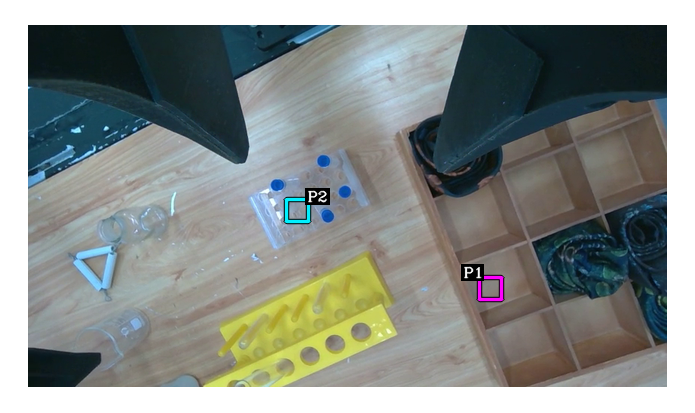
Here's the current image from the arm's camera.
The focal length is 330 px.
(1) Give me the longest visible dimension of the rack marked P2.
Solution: 13.4 cm
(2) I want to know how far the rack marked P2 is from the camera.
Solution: 42.3 cm
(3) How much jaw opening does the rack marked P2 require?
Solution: 7.2 cm
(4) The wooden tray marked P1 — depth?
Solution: 42.0 cm
